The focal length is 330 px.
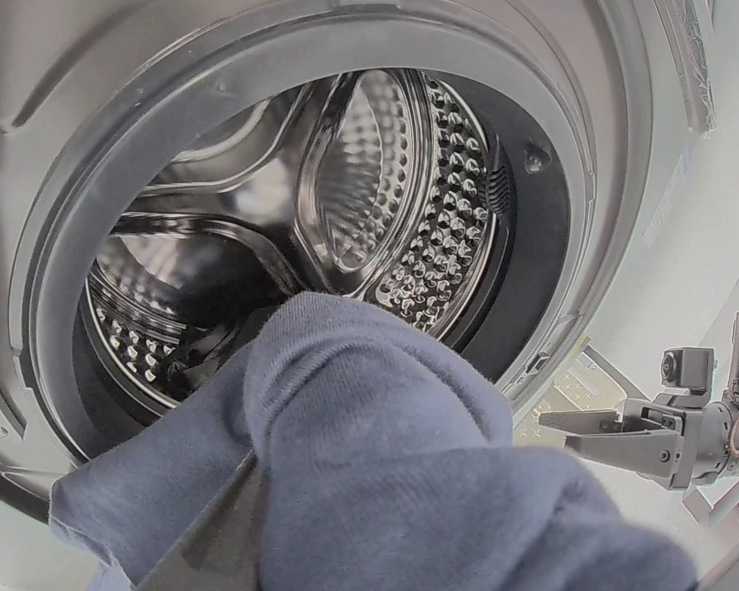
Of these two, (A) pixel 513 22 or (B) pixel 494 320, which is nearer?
(A) pixel 513 22

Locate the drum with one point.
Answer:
(406, 182)

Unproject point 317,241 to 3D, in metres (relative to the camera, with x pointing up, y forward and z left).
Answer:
(0.074, 0.450, 0.071)

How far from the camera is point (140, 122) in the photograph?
6.3cm

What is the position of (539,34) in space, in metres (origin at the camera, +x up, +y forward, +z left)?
(0.102, 0.107, -0.074)

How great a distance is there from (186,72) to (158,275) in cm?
40.8

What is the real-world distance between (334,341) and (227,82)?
0.227 feet

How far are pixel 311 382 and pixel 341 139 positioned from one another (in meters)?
0.390

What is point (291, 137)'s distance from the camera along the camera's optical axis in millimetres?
346

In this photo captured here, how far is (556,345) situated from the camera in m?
0.293

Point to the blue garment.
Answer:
(406, 501)

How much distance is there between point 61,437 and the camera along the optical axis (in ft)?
0.334

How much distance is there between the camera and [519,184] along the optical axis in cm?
20.0

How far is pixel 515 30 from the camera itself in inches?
3.94

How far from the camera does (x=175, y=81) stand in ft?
0.204

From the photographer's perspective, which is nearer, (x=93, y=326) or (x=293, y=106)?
(x=93, y=326)

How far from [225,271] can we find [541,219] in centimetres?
38.1

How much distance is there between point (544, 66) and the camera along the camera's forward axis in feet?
0.371

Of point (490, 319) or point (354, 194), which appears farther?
point (354, 194)
